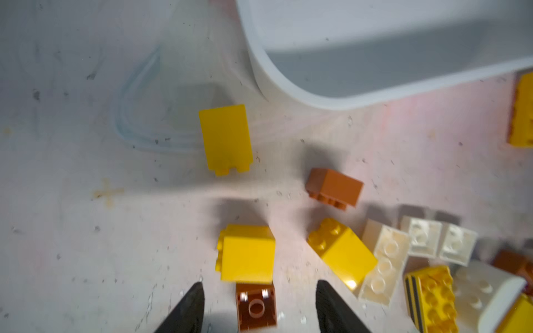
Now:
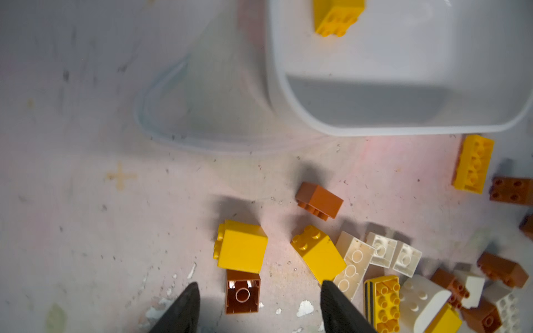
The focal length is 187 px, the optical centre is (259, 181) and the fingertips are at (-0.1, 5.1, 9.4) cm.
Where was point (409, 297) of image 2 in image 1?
[465, 290]
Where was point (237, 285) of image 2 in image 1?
[250, 297]
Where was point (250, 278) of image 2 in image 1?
[263, 287]
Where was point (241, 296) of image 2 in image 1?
[254, 310]
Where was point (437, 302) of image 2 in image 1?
[506, 294]
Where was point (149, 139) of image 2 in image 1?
[132, 148]
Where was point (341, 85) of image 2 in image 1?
[341, 46]
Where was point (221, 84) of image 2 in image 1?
[199, 72]
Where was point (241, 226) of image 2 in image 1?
[245, 230]
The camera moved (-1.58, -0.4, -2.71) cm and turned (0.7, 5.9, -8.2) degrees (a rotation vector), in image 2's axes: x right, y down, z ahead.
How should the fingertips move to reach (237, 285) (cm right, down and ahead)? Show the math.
Same point in image 1: (250, 297)
Lens distortion: small
Without the rotation = (250, 297) rotated by (-0.7, -5.9, 8.2) degrees = (213, 298)
Parallax in x = 213 − 237 = -24 px
Pixels from centre = 213 − 259 = -46 px
Depth = (focal length × move right − pixels from centre × move ahead) ÷ parallax = (187 × (-1.58) − (-46) × (-2.71)) ÷ (-24) = (-295.46 − 124.66) ÷ (-24) = -420.12 ÷ (-24) = 17.5 cm
Right of the camera ≈ -2.0 cm
Down from the camera ≈ 9.0 cm
Offset = (right, down, depth) − fingertips = (-2.0, 9.0, 17.5) − (-0.1, 5.1, 9.4) = (-1.9, 3.9, 8.1) cm
Would the fingertips close on that exact spot? no
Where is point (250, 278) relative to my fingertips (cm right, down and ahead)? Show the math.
Same point in image 1: (263, 287)
Lens distortion: small
Without the rotation = (263, 287) rotated by (-0.7, -5.9, 8.2) degrees = (228, 289)
Parallax in x = 228 − 250 = -22 px
Pixels from centre = 228 − 259 = -31 px
Depth = (focal length × move right − pixels from centre × move ahead) ÷ parallax = (187 × (-1.58) − (-31) × (-2.71)) ÷ (-22) = (-295.46 − 84.01) ÷ (-22) = -379.47 ÷ (-22) = 17.2 cm
Right of the camera ≈ -0.8 cm
Down from the camera ≈ 8.2 cm
Offset = (right, down, depth) − fingertips = (-0.8, 8.2, 17.2) − (-0.1, 5.1, 9.4) = (-0.7, 3.1, 7.8) cm
Would the fingertips close on that exact spot? no
